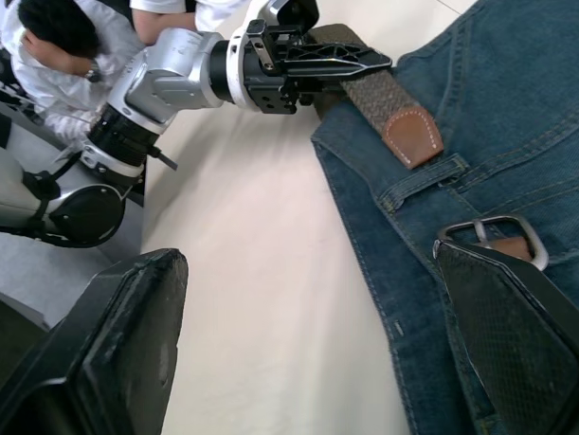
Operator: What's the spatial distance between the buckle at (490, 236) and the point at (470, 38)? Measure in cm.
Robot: around 17 cm
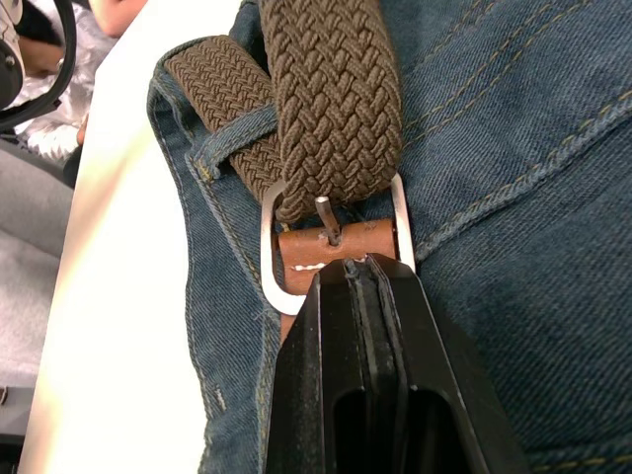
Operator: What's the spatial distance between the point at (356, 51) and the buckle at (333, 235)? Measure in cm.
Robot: around 4 cm
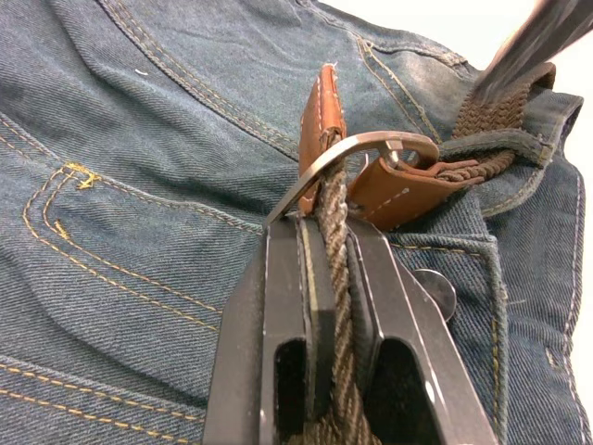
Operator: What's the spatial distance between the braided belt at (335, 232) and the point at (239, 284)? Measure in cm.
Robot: around 2 cm
